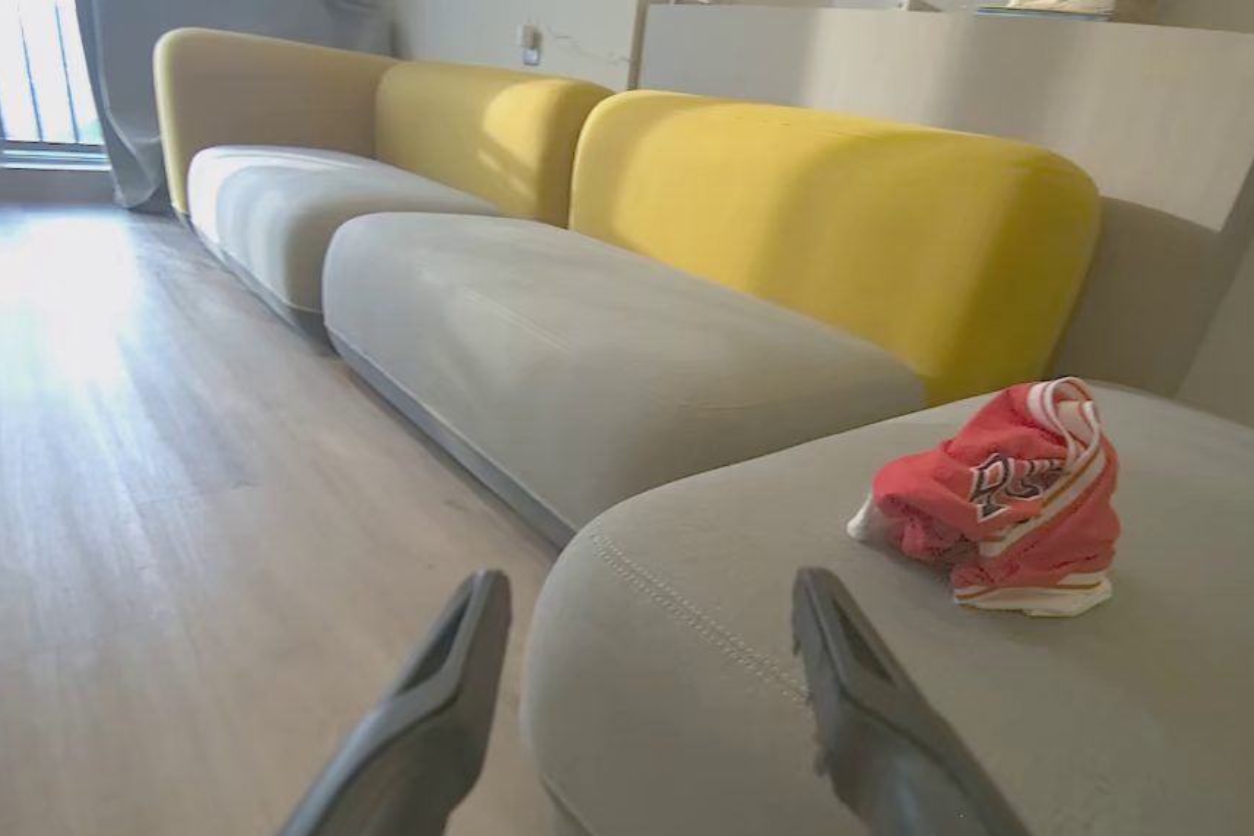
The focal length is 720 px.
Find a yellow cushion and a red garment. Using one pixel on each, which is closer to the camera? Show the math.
Yellow cushion: at (903, 228), depth ≈ 113.8 cm
Red garment: at (988, 506), depth ≈ 41.3 cm
Depths: 41.3 < 113.8
Closer: red garment
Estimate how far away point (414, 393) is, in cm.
124.8
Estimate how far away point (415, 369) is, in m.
1.22
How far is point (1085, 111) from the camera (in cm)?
120.3
